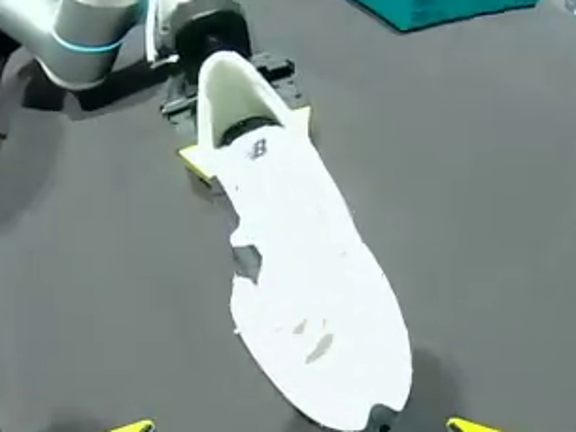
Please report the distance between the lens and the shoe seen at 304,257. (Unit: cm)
23.1 cm
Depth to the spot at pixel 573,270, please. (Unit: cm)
27.9 cm
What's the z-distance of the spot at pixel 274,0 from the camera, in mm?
587 mm
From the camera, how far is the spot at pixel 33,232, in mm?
403 mm
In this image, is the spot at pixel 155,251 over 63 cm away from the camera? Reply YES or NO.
NO
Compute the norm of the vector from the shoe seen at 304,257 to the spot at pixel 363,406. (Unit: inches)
3.7 in
